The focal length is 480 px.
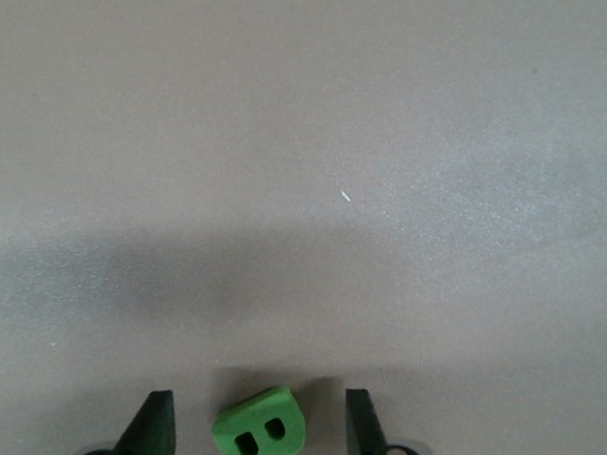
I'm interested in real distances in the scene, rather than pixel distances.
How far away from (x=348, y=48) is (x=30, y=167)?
0.420 feet

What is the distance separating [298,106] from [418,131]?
44 millimetres

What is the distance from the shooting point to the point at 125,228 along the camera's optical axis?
175mm

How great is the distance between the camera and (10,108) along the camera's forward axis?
17.8 cm

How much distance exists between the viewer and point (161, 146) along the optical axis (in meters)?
0.18

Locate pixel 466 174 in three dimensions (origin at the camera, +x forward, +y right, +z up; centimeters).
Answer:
(17.1, 5.8, 1.9)

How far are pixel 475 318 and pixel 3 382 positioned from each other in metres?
0.18

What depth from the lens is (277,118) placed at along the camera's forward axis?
174mm

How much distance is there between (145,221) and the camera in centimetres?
17.5

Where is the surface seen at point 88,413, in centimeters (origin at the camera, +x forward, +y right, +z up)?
(17.4, -8.1, -7.0)

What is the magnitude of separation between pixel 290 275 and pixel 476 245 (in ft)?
0.22

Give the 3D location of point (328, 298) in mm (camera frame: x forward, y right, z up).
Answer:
(171, 9, -26)

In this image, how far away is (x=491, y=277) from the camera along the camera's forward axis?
0.17 metres

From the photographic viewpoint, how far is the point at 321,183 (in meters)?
0.17

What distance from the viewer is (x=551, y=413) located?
16.7cm

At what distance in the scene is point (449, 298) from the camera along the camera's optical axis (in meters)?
0.17

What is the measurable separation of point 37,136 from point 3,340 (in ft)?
0.26

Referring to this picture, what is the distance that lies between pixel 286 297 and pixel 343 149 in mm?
58
